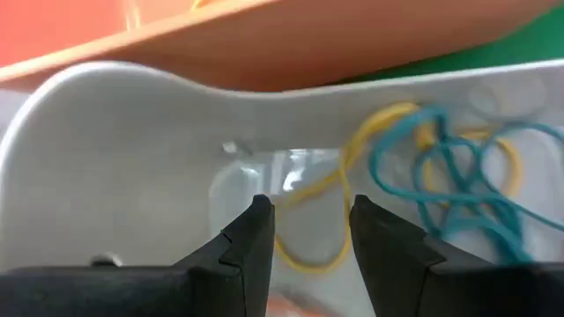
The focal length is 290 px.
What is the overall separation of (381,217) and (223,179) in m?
0.068

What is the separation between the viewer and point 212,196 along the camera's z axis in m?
0.124

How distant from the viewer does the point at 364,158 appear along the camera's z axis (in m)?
0.115

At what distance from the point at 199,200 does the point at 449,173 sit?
0.330 feet

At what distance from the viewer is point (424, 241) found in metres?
0.068

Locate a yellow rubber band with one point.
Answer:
(328, 219)

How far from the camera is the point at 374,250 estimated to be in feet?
0.265

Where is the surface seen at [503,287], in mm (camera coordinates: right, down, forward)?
(30, 17, 39)

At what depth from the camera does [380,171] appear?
0.373ft

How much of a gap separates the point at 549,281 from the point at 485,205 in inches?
3.28

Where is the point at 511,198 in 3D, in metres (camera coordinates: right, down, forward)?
(0.084, 0.014, 0.105)

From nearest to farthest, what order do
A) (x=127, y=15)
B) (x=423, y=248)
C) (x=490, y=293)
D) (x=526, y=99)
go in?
(x=490, y=293)
(x=423, y=248)
(x=526, y=99)
(x=127, y=15)

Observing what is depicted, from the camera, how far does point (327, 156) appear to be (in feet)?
0.384

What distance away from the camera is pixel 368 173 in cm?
11.6

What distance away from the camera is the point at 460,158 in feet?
0.355

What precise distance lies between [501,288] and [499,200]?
0.264 feet

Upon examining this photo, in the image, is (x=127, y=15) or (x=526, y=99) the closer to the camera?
(x=526, y=99)

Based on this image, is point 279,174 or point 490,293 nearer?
point 490,293
